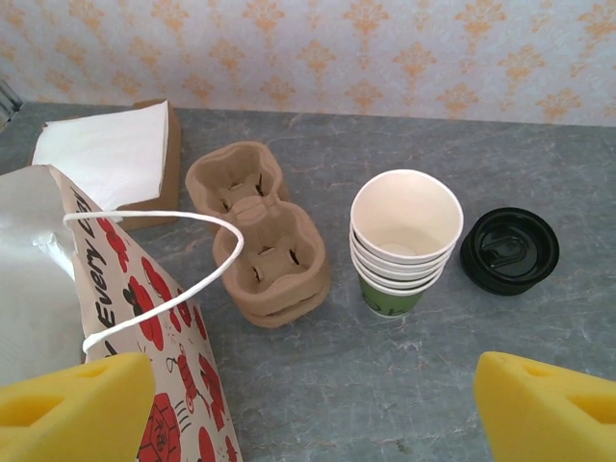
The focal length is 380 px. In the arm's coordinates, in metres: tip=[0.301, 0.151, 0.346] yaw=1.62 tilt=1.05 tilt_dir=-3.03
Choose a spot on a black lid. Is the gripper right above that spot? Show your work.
Black lid: pixel (510, 250)
Spot straight below the gripper: (350, 450)
Gap right in the image ~ 0.193 m
Gap up in the image ~ 0.189 m
Image right, in the arm's axes = (cos(yaw), sin(yaw)) = (cos(1.62), sin(1.62)) = (-0.049, 0.999)
Image up, in the arm's axes = (-sin(yaw), cos(yaw)) = (-0.999, -0.049)
Move = gap right * image right + gap up * image up = 0.193 * (-0.049, 0.999) + 0.189 * (-0.999, -0.049) = (-0.198, 0.184) m
Target = tip + move = (0.301, 0.151) + (-0.198, 0.184) = (0.103, 0.335) m
Distance to move = sqrt((-0.198)**2 + 0.184**2) = 0.270 m
Lined up (within 0.02 m)? 0.270 >= 0.02, so no
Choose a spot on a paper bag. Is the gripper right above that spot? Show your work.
Paper bag: pixel (120, 283)
Spot straight below the gripper: (350, 450)
Gap right in the image ~ -0.137 m
Gap up in the image ~ 0.084 m
Image right, in the arm's axes = (cos(yaw), sin(yaw)) = (cos(1.62), sin(1.62)) = (-0.049, 0.999)
Image up, in the arm's axes = (-sin(yaw), cos(yaw)) = (-0.999, -0.049)
Move = gap right * image right + gap up * image up = -0.137 * (-0.049, 0.999) + 0.084 * (-0.999, -0.049) = (-0.077, -0.141) m
Target = tip + move = (0.301, 0.151) + (-0.077, -0.141) = (0.224, 0.010) m
Distance to move = sqrt((-0.077)**2 + (-0.141)**2) = 0.161 m
Lined up (within 0.02 m)? 0.161 >= 0.02, so no
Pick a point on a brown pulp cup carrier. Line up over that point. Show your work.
Brown pulp cup carrier: pixel (283, 279)
Spot straight below the gripper: (350, 450)
Gap right in the image ~ -0.051 m
Gap up in the image ~ 0.137 m
Image right, in the arm's axes = (cos(yaw), sin(yaw)) = (cos(1.62), sin(1.62)) = (-0.049, 0.999)
Image up, in the arm's axes = (-sin(yaw), cos(yaw)) = (-0.999, -0.049)
Move = gap right * image right + gap up * image up = -0.051 * (-0.049, 0.999) + 0.137 * (-0.999, -0.049) = (-0.134, -0.058) m
Target = tip + move = (0.301, 0.151) + (-0.134, -0.058) = (0.167, 0.093) m
Distance to move = sqrt((-0.134)**2 + (-0.058)**2) = 0.146 m
Lined up already (within 0.02 m)? 0.146 >= 0.02, so no
